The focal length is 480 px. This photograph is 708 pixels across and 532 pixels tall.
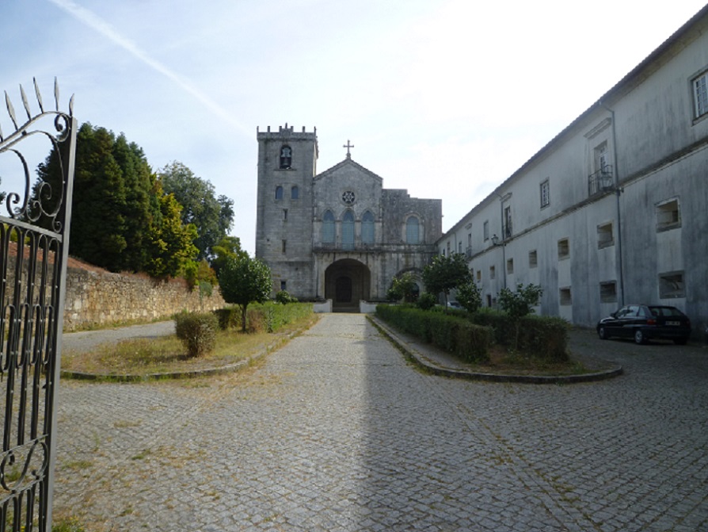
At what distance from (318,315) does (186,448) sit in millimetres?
30098

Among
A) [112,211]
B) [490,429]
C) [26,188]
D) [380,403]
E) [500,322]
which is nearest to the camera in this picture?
[26,188]

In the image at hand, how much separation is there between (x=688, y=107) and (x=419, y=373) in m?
12.3

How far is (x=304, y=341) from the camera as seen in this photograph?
15305 mm

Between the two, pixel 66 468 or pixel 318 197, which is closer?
pixel 66 468

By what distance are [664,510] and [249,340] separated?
11.5 meters

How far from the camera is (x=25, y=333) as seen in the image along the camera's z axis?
246 cm

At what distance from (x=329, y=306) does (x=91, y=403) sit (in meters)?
36.8

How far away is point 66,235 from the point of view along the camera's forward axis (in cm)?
277

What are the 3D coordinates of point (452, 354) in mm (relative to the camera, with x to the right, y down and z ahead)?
(2271, 2025, 11062)

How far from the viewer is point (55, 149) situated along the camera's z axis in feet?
9.17

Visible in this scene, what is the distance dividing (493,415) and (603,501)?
8.22ft

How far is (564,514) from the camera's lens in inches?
126

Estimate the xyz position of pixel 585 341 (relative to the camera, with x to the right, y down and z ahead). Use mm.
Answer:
(7390, 2400, 15320)

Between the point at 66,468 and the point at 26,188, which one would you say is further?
the point at 66,468

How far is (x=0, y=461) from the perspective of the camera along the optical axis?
2.30 meters

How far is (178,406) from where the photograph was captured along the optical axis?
619 cm

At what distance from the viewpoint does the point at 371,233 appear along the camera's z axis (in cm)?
4697

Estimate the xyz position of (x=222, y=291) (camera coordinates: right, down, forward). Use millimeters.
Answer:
(-4391, 844, 15992)

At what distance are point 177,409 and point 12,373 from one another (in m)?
3.92

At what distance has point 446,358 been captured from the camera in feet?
34.1

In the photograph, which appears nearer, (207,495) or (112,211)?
(207,495)

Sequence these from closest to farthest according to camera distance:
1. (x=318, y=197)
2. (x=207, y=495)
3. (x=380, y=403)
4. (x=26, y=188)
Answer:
(x=26, y=188), (x=207, y=495), (x=380, y=403), (x=318, y=197)
